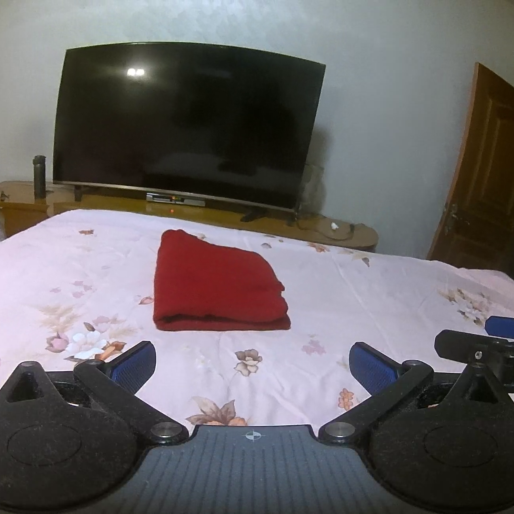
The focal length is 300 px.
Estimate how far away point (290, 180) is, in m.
1.233
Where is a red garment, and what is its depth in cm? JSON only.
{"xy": [208, 286], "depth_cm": 40.8}
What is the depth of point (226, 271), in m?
0.463
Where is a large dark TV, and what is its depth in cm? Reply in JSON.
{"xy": [195, 120], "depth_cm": 109.1}
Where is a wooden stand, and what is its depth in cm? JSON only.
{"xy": [12, 197], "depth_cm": 108.3}
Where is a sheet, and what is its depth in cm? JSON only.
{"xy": [63, 290], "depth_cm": 38.9}
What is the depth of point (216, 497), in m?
0.042
